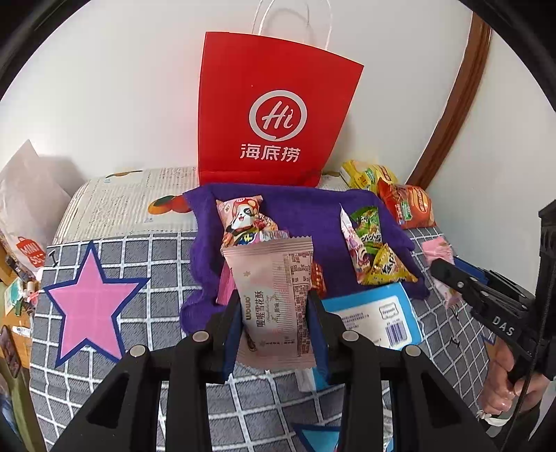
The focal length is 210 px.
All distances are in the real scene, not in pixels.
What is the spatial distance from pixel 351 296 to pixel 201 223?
8.33 inches

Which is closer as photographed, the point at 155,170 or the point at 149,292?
the point at 149,292

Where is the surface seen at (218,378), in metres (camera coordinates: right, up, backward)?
(-0.021, -0.050, -0.065)

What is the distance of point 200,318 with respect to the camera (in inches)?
7.96

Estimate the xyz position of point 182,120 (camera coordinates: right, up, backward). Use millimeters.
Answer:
(-174, 227, -329)

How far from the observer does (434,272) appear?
0.508ft

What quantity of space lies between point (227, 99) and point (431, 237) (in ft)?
1.746

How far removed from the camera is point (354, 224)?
1.215 feet

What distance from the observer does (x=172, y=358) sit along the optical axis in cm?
6.2

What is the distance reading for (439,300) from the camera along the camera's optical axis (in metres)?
0.308

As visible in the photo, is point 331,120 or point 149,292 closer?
point 149,292

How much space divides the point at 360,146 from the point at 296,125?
29.0 centimetres

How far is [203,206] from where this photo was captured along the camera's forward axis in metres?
0.295

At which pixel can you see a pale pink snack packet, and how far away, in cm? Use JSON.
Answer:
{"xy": [275, 299], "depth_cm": 11.2}

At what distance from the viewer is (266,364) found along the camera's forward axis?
0.366 ft

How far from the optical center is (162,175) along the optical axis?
1.222ft

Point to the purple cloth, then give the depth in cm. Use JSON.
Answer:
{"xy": [205, 250], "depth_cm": 24.6}

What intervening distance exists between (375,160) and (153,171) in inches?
22.70

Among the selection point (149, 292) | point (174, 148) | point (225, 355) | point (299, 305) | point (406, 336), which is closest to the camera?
point (225, 355)
